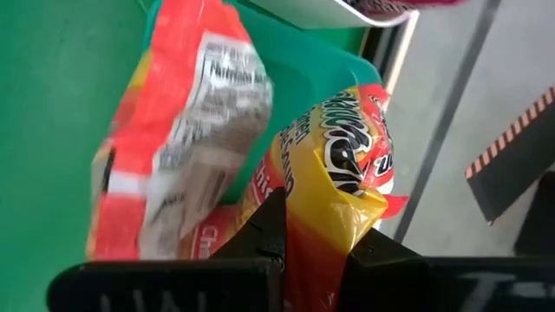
Query: Check whether the distance from the camera to the point at (153, 239) exceeds 25 centimeters. (yes/no)
Result: No
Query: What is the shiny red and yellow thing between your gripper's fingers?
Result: A snack packet
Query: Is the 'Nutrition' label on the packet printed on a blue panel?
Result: No, the panel with the 'Nutrition' label is white or silvery grey.
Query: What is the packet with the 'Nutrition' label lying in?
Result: A green bin
Query: Figure out whether the orange packet @ (333, 216) or the point at (13, 228) is nearer the camera.
Result: The orange packet @ (333, 216) is the nearer one.
